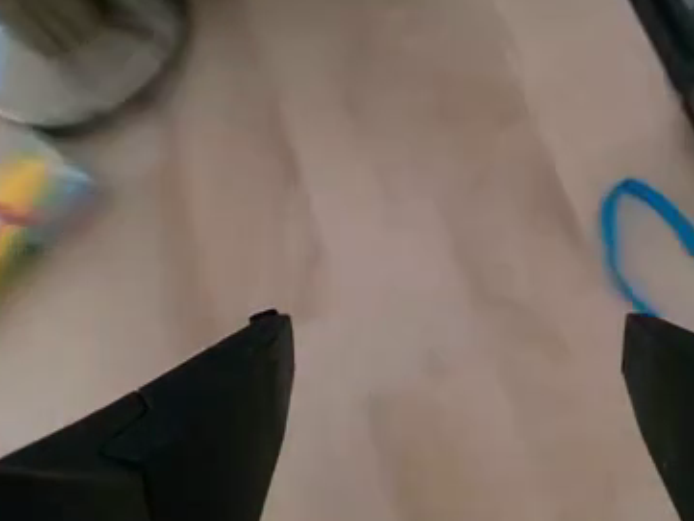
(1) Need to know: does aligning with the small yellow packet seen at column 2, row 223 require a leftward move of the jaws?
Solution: Yes
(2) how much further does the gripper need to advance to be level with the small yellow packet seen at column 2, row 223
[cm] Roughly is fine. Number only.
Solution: 11
